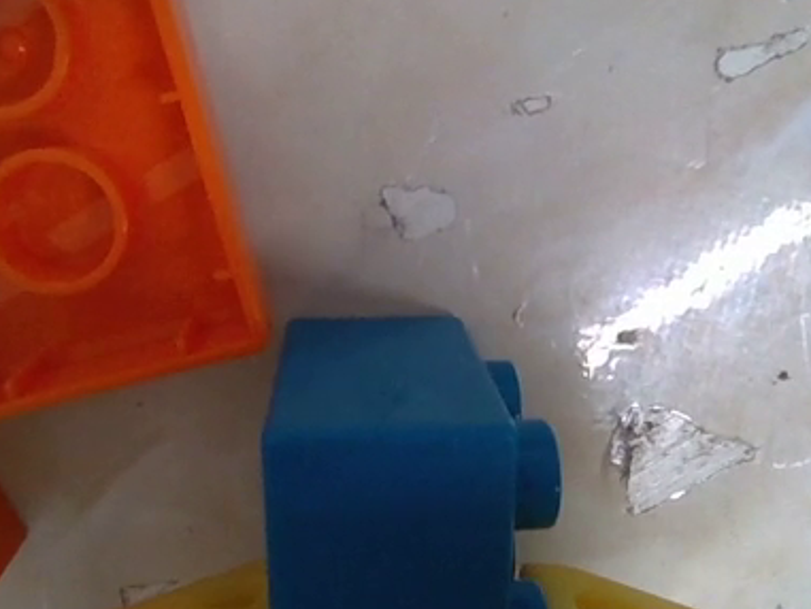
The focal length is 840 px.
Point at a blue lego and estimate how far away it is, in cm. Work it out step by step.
Pixel: (407, 469)
Edge pixels: (269, 557), (511, 557)
Size in the image = 511 - 269 = 242 px
True size ≈ 1.9 cm
Depth = focal length · true size / size in the image = 840 · 1.9 / 242 = 6.6 cm
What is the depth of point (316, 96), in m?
0.09
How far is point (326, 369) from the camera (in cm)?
7.5
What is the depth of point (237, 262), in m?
0.07
